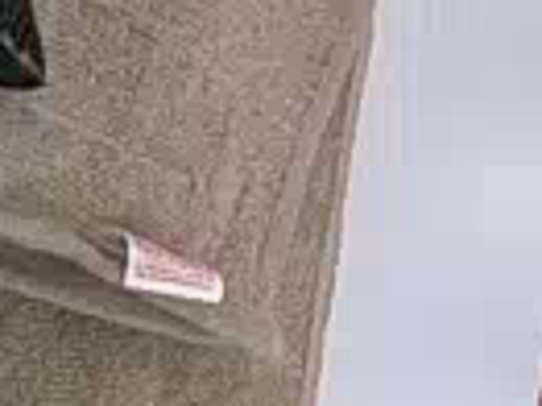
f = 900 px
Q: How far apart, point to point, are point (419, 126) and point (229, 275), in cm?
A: roughly 13cm
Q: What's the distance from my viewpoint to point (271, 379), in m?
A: roughly 0.29m
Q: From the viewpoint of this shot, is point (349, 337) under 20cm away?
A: no
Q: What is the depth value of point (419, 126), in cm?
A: roughly 36cm
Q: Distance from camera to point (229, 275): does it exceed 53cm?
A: no
